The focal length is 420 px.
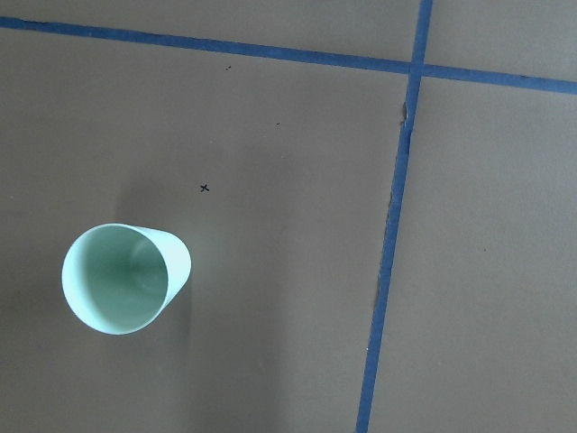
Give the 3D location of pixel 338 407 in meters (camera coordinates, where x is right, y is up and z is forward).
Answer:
(0.042, -0.167, 0.361)

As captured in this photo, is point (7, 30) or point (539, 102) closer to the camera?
point (539, 102)

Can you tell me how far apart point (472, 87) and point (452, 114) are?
2.8 centimetres

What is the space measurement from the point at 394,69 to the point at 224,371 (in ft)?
0.980

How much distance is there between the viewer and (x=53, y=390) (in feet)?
1.236

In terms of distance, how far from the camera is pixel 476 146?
1.149ft

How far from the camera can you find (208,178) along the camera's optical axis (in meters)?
0.365

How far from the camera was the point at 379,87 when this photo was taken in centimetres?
35.4

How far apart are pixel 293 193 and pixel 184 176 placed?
9.7 centimetres

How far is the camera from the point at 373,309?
35.8 centimetres

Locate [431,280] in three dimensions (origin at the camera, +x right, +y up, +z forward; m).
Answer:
(0.121, -0.055, 0.355)

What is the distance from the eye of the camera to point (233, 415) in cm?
36.7

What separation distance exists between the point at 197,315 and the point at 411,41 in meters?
0.298

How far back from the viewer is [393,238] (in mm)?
356

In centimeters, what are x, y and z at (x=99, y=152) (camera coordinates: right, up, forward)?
(-16.9, 5.6, 37.0)

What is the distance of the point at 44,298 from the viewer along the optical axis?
376mm

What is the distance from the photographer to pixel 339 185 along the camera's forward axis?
14.08 inches

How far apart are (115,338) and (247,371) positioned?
121 millimetres

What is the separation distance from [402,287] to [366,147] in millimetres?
123

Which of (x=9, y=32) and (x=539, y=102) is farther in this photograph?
(x=9, y=32)
